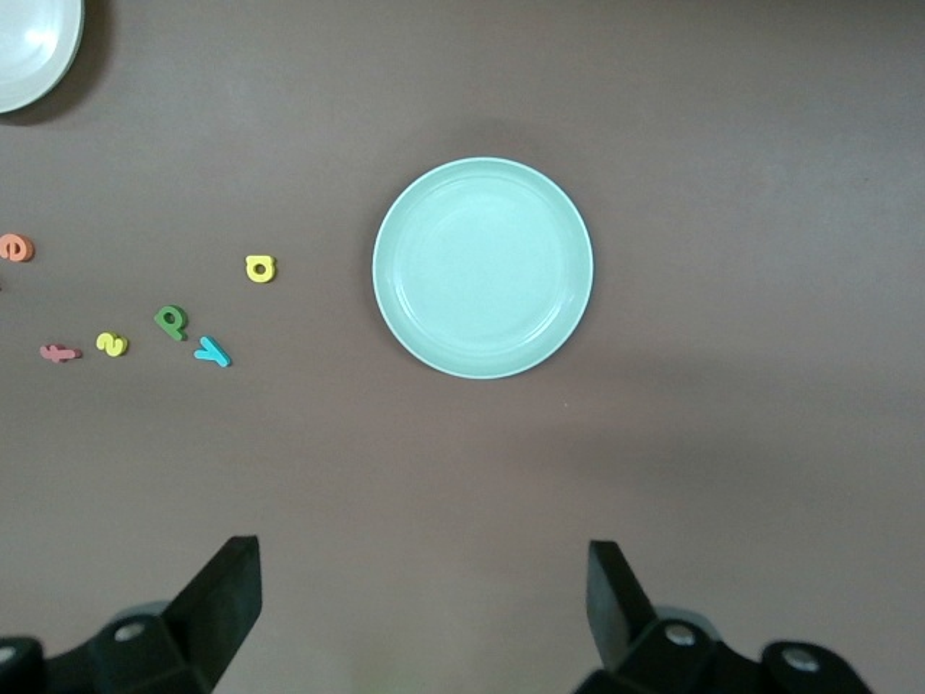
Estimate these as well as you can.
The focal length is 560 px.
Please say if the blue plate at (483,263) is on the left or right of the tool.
Right.
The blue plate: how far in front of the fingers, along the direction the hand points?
About 370 mm.
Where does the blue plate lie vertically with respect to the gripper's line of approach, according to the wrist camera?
Up: 97 mm.
